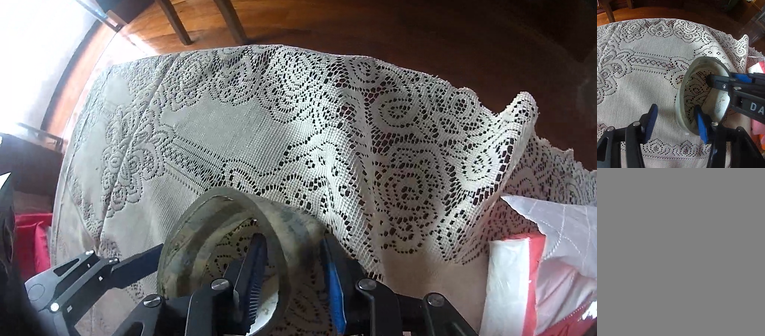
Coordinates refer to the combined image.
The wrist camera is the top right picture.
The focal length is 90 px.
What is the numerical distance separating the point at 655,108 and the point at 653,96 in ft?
0.084

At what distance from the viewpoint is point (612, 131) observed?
2.22 inches

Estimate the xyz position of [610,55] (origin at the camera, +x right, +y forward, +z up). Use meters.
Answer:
(-0.129, 0.124, 0.054)

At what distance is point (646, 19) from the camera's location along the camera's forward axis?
6.01 inches

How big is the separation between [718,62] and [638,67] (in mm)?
121

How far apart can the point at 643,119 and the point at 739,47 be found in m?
0.248

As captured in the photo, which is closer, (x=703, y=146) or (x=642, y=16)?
(x=703, y=146)

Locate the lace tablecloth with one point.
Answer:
(630, 75)

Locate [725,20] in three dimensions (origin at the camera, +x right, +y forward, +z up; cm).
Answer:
(67.6, 96.9, 91.8)

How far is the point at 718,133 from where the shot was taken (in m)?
0.065

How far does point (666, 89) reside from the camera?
0.444 feet

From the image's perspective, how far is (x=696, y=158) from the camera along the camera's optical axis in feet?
0.394

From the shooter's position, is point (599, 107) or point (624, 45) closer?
point (599, 107)

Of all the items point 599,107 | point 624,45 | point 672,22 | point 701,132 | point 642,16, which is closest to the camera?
point 701,132

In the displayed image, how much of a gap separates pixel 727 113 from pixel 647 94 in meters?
0.145

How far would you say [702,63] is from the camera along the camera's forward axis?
0.120m

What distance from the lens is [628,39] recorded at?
0.458 feet

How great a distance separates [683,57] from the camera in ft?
0.499
